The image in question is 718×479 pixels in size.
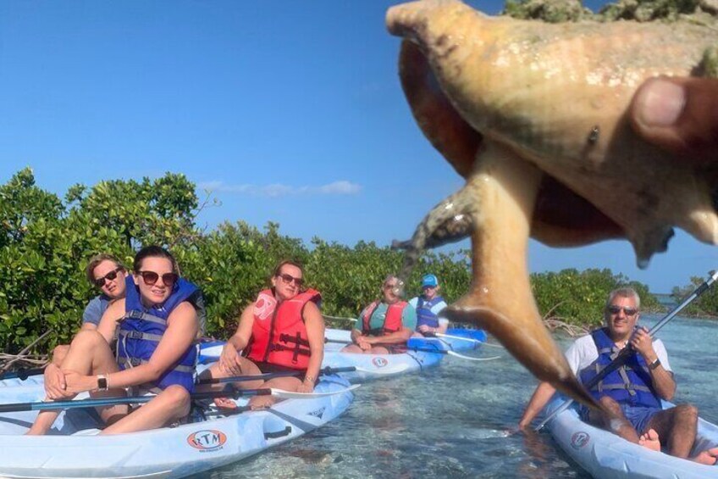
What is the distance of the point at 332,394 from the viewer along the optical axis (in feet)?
28.1

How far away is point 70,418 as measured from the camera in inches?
263

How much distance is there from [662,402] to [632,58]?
7645 millimetres

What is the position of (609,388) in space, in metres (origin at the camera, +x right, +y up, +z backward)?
(2.31, -1.38, -6.75)

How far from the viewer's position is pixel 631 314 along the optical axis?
6.88m

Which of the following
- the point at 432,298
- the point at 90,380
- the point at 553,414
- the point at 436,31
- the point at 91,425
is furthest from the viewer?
the point at 432,298

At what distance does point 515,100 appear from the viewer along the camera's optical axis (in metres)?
1.05

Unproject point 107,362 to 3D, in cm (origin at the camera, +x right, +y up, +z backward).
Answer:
(-197, -96, -573)

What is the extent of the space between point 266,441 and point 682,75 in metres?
6.74

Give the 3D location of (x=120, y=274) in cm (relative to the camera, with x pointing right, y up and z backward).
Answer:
(-219, -32, -672)

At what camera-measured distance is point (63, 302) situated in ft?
30.7

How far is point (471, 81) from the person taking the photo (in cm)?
107

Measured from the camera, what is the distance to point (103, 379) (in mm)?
5414

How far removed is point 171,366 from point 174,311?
477 mm

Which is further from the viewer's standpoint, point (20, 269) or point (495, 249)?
point (20, 269)

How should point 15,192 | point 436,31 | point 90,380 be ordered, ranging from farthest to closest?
point 15,192 > point 90,380 > point 436,31

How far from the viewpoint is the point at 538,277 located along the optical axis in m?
25.4

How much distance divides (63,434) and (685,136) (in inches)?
260

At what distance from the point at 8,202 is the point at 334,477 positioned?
22.9 ft

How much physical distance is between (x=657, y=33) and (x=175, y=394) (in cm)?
548

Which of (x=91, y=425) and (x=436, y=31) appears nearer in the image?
(x=436, y=31)

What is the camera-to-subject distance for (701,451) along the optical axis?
629cm

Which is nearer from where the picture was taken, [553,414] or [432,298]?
[553,414]
